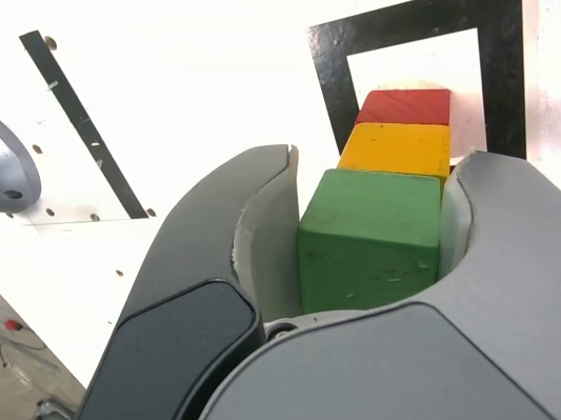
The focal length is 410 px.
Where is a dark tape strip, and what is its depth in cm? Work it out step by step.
Pixel: (52, 72)
Edges: (27, 33), (140, 218)
Size in pixels = √((140 − 27)² + (218 − 33)²) = 217 px
True size ≈ 15.0 cm
Distance from the camera = focal length × true size ÷ size in pixels = 410 × 15.0 ÷ 217 = 28.3 cm
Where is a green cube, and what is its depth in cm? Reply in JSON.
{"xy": [372, 271], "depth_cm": 11.3}
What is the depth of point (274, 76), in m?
0.227
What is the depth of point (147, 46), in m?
0.242
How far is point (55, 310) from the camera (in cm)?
47.8
